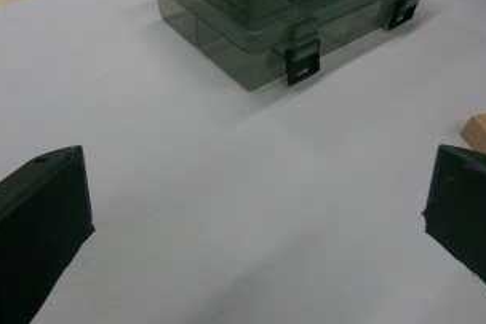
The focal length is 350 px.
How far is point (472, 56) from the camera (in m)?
0.27
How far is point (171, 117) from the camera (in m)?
0.22
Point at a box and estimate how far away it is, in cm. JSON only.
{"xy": [269, 0], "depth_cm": 23.7}
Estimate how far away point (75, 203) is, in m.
0.09
